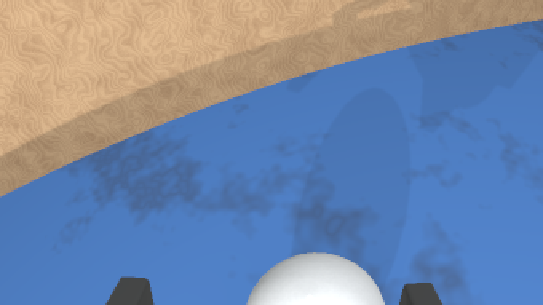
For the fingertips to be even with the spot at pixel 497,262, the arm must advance four centimetres.
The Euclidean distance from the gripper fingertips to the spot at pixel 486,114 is fifteen centimetres.
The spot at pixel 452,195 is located ten centimetres from the end effector's fingertips.
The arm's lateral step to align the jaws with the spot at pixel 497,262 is nine centimetres right.
